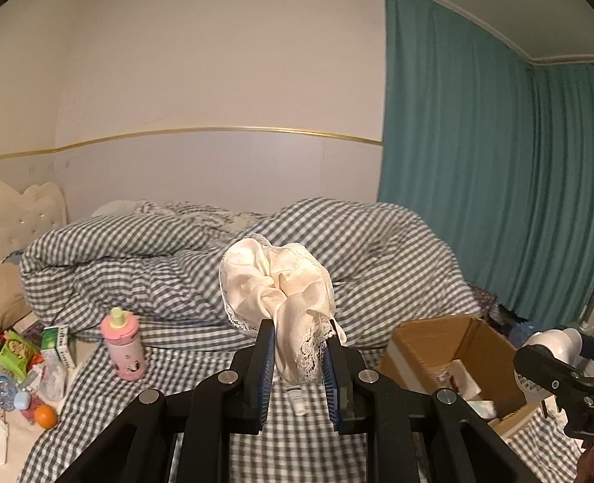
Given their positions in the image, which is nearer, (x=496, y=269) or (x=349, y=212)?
(x=349, y=212)

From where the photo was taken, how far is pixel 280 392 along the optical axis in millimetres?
452

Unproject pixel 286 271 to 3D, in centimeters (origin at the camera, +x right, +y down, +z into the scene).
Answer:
(-0.5, 1.5, 13.3)

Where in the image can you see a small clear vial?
(298, 399)

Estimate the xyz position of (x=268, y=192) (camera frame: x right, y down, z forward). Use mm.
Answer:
(-147, -255, 1353)

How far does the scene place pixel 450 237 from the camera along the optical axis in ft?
5.429

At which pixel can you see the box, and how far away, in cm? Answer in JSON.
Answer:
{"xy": [446, 340], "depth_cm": 47.9}

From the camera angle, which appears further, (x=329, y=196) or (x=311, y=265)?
(x=329, y=196)

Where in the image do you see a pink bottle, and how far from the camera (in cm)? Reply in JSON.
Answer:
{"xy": [124, 343], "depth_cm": 39.4}

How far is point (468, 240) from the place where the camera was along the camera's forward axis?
1684mm

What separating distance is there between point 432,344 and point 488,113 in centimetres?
184.8

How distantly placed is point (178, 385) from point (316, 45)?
157.6cm

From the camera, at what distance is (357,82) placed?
122.6 cm

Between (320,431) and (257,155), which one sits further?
(257,155)

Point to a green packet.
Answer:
(16, 351)

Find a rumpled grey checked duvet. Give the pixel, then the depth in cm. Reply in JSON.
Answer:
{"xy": [194, 273], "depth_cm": 52.2}

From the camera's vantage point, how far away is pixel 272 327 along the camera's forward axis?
0.344 ft

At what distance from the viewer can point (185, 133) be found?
120.6 cm

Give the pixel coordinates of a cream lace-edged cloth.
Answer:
(277, 284)

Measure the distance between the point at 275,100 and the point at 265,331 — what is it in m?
1.364

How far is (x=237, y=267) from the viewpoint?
13.2 cm

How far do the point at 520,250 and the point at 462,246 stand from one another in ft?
2.433

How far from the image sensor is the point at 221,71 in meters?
1.138
